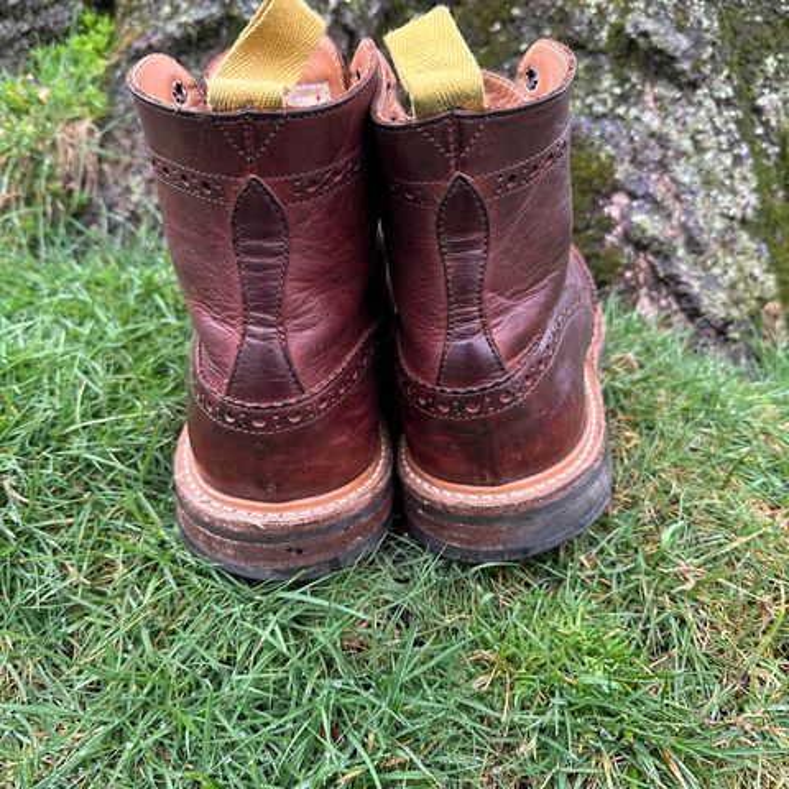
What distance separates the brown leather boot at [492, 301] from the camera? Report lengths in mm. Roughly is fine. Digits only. 528
